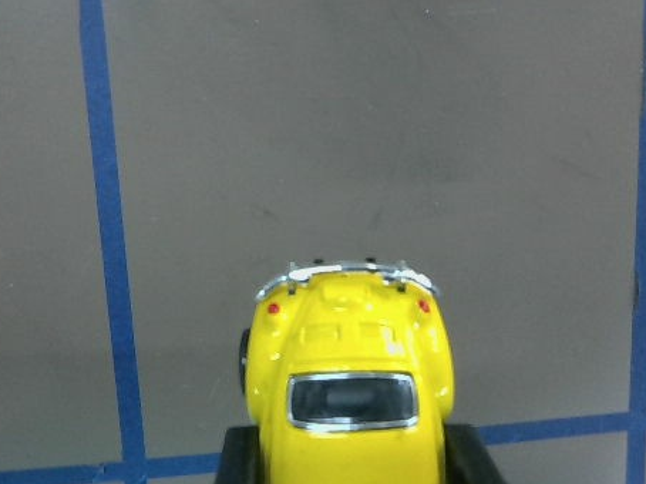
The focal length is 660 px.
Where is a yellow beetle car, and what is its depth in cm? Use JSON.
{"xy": [346, 356], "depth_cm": 13.3}
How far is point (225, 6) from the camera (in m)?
0.271
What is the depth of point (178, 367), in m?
0.295
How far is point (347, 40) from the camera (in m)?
0.277
